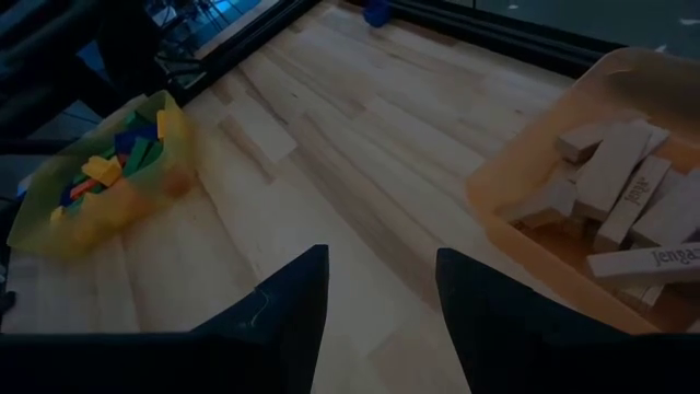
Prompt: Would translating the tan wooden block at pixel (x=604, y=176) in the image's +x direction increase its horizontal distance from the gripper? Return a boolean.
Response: true

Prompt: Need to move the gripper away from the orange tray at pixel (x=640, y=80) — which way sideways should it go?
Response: left

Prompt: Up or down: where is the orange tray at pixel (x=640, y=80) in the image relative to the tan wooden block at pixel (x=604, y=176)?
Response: up

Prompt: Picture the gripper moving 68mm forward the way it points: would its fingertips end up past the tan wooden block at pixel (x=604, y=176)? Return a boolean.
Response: false

